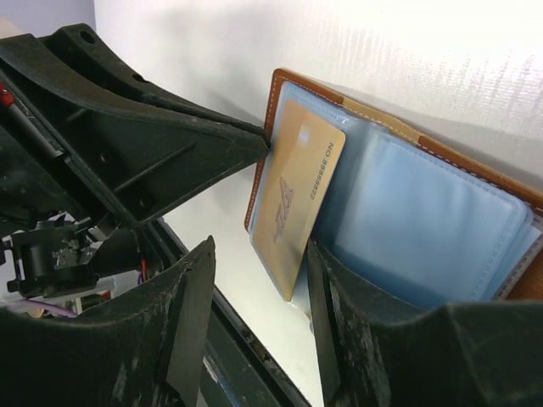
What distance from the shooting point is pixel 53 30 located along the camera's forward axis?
53.3cm

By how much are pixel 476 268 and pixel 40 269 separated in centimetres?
42.1

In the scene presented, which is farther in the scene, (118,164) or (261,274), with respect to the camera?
(261,274)

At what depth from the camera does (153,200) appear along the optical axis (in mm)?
182

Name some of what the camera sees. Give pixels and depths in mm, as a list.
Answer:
- tan-gold credit card [293,191]: 149 mm

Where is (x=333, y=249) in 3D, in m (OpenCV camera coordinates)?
(0.023, 0.017, 0.132)

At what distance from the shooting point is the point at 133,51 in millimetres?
383

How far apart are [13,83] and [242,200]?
136mm

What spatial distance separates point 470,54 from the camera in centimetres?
10.3

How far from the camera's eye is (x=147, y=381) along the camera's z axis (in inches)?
2.75

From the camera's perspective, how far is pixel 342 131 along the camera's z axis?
0.122 meters

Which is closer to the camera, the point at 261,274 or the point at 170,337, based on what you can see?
the point at 170,337

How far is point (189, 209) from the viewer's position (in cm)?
31.6

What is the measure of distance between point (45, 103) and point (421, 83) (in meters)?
0.158

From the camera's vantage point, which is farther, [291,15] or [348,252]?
[291,15]

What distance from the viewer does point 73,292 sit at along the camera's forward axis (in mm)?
392

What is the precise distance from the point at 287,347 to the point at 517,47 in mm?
193

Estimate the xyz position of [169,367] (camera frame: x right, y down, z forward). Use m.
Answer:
(-0.026, 0.041, 0.084)
